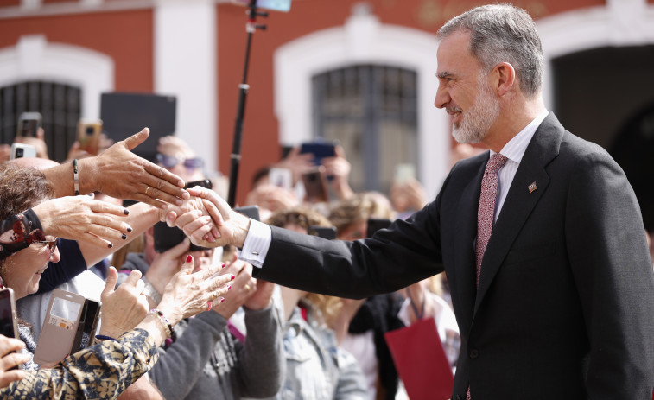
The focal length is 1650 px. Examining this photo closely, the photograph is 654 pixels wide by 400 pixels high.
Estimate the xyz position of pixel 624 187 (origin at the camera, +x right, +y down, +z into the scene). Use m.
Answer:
(0.86, -0.03, 4.75)

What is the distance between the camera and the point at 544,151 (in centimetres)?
500

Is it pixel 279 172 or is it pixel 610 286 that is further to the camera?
pixel 279 172

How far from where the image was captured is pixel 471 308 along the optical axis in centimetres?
506

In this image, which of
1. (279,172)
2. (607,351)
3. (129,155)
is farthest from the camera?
(279,172)

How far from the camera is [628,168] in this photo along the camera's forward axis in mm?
24734

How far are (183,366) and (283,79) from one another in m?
14.7

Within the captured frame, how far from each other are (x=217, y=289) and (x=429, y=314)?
2870mm

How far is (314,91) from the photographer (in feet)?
68.3

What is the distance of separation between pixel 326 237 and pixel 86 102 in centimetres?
1478

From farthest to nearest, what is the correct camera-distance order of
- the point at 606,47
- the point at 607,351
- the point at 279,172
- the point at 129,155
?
1. the point at 606,47
2. the point at 279,172
3. the point at 129,155
4. the point at 607,351

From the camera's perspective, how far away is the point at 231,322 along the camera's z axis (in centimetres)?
677

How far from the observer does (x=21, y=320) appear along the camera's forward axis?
4961 mm

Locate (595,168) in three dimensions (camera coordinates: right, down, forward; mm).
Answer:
(770, -89, 4727)

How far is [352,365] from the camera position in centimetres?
784

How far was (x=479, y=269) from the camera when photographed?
16.7 ft

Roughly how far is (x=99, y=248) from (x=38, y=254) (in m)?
0.88

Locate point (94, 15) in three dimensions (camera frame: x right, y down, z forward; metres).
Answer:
(-2.95, -2.35, 20.97)

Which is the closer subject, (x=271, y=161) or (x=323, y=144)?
(x=323, y=144)

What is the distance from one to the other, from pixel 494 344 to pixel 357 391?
2.89 meters

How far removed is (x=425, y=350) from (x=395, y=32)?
13387 mm

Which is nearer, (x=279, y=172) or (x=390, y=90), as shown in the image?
(x=279, y=172)

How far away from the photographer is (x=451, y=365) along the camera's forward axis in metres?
7.37
